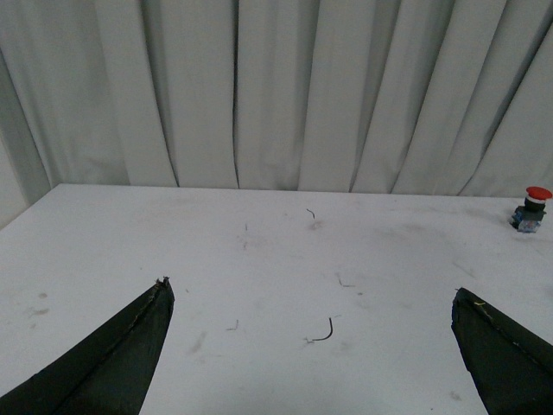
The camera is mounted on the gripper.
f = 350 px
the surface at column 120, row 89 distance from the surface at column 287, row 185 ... 34.3 cm
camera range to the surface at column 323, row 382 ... 34.9 cm
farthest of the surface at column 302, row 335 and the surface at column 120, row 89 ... the surface at column 120, row 89
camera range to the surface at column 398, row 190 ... 70.2 cm
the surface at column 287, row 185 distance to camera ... 69.9 cm
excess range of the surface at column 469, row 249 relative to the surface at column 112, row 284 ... 9.6 cm
